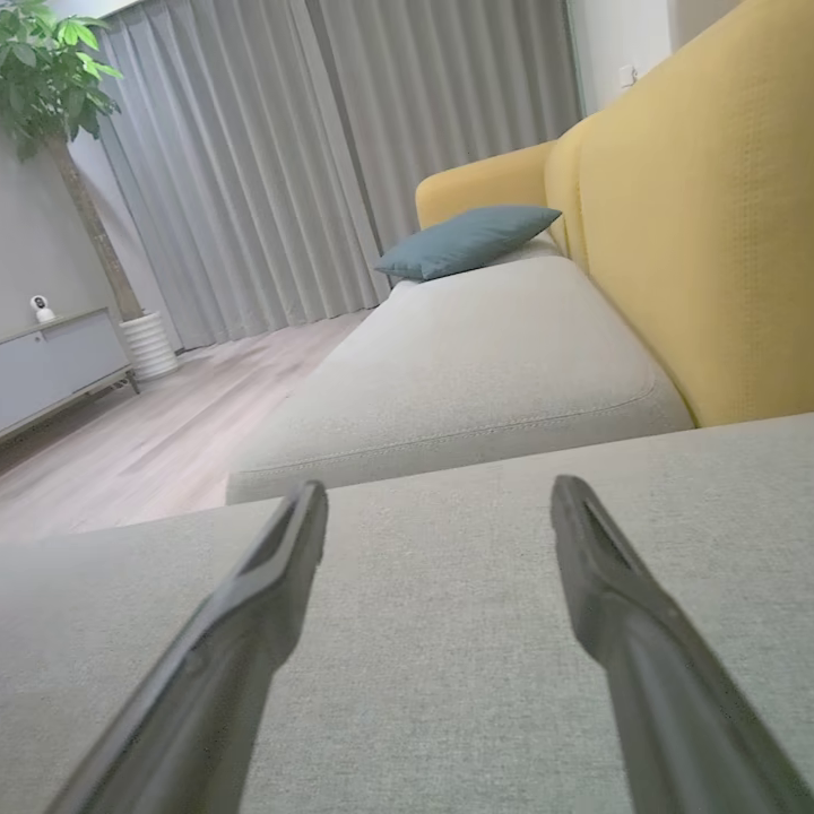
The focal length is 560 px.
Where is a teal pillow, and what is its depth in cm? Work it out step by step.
Position in the image: (453, 247)
Edge pixels: (391, 274), (547, 208)
Span in pixels = sqrt((547 - 391)^2 + (274 - 208)^2) = 169 px
Physical span ≈ 51.5 cm
Depth = focal length * physical span / span in pixels = 560 * 51.5 / 169 = 170.7 cm
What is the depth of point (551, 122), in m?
3.23
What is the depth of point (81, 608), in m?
0.38
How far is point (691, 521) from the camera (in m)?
0.30
